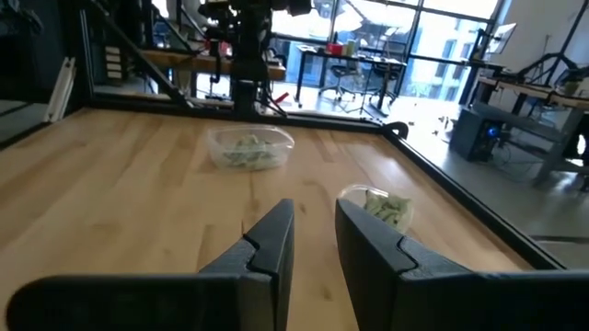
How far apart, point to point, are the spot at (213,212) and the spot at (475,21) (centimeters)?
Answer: about 557.7cm
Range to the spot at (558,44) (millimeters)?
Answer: about 3837mm
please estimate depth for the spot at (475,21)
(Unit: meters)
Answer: about 4.558m
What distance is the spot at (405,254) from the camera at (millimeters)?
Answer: about 68mm
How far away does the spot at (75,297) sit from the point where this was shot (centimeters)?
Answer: about 3.5cm
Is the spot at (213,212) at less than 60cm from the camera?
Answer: yes
